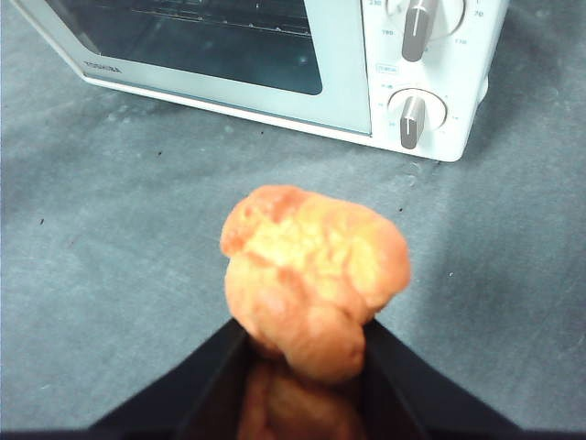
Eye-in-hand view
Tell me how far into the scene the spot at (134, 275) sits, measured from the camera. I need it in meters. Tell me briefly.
About 0.340 m from the camera.
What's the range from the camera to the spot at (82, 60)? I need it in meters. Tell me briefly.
Close to 0.384 m.
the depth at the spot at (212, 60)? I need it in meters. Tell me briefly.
That's 0.397 m.
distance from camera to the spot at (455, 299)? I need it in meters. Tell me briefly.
That's 0.284 m.
